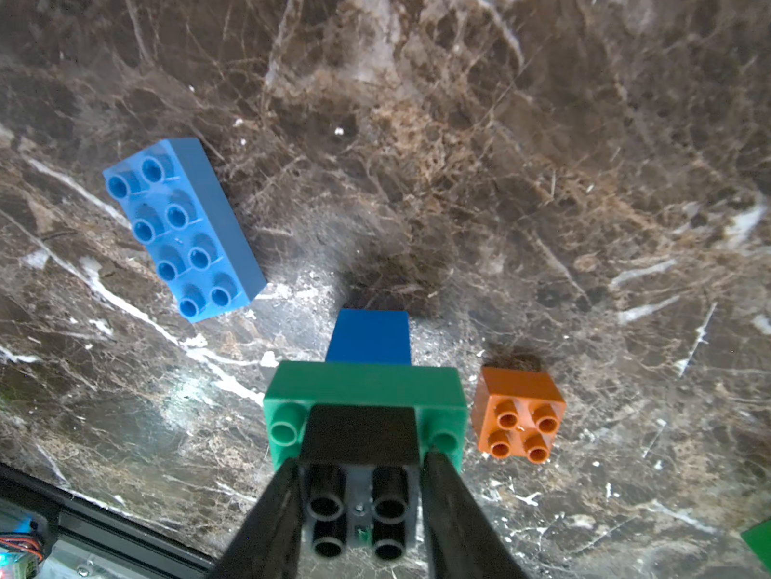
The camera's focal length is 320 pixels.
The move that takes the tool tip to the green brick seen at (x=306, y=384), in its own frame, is 2cm left, 1cm up and 2cm forward.
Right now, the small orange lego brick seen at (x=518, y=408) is 8cm from the gripper tips.
